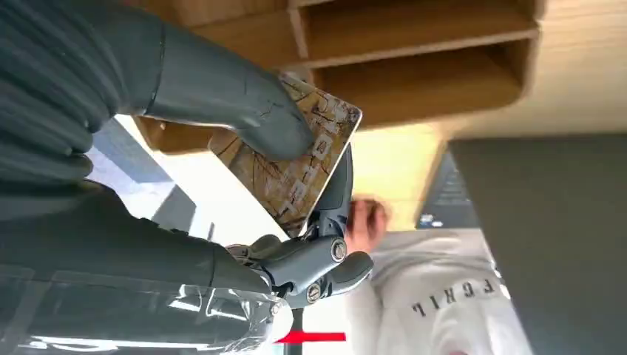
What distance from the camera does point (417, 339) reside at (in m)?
0.734

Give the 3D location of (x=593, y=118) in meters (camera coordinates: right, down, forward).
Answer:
(0.312, -0.068, 0.354)

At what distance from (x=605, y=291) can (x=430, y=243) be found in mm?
595

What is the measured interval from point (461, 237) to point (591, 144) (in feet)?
1.650

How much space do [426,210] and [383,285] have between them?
0.379 meters

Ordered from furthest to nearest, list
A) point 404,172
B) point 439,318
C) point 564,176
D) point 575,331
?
point 439,318 > point 404,172 > point 564,176 > point 575,331

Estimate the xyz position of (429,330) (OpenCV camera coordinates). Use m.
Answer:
(0.268, 0.348, 0.735)

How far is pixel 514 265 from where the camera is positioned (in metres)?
0.263

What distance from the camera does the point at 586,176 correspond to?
329 mm

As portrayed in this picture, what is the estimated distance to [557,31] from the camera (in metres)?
0.266

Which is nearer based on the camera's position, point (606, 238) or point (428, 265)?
point (606, 238)

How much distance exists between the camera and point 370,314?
0.805 meters

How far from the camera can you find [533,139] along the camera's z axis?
38.0 cm

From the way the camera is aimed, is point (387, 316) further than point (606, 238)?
Yes

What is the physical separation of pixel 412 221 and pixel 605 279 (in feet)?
1.172

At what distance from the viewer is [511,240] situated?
28.1cm

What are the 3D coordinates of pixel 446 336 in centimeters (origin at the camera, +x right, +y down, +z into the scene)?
(30.0, 35.5, 72.1)

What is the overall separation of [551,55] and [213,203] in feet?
1.633

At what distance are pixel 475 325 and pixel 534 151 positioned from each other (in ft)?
1.724

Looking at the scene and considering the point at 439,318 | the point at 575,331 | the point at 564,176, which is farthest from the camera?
the point at 439,318

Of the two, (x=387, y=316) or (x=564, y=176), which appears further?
(x=387, y=316)

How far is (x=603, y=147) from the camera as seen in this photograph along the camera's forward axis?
35.8cm

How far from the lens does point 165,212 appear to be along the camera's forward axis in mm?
1295
